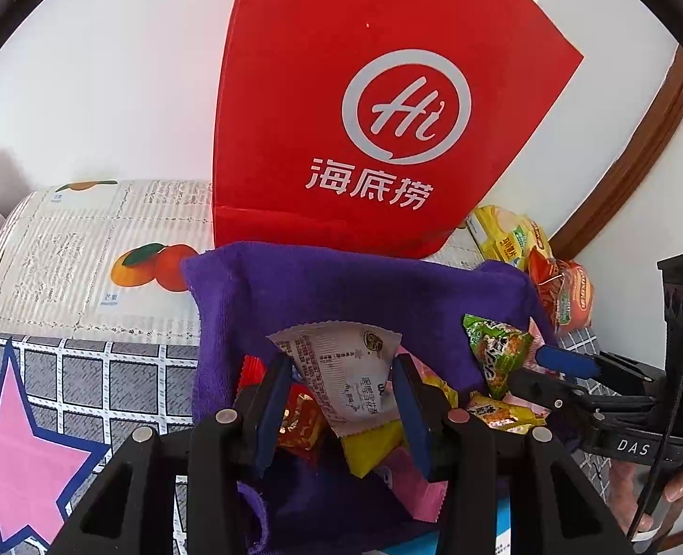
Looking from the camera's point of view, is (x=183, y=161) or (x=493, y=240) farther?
(x=493, y=240)

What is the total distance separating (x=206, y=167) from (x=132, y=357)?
208 mm

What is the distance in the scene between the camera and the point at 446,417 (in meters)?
0.07

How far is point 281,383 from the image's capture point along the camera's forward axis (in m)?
0.10

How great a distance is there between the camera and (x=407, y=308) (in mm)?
248

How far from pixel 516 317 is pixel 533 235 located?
0.491ft

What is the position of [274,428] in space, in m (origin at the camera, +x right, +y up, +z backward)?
(-0.021, -0.046, -0.079)

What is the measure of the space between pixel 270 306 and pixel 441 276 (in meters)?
0.16

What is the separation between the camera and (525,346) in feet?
0.68

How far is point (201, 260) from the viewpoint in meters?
0.19

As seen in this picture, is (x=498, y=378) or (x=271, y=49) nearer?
(x=271, y=49)

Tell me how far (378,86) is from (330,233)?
126 mm

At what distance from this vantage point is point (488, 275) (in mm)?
285

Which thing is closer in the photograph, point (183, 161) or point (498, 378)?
point (498, 378)

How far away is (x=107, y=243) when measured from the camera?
0.648 ft

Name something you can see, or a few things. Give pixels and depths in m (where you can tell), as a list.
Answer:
- pink star [20, 450]
- red bag [360, 100]: 0.145 m
- purple towel [346, 289]: 0.227 m
- white snack packet [341, 370]: 0.109 m
- tablecloth [86, 384]

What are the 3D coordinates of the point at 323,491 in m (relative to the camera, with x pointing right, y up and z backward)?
(-0.011, -0.133, -0.145)

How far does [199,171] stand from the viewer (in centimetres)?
27.3
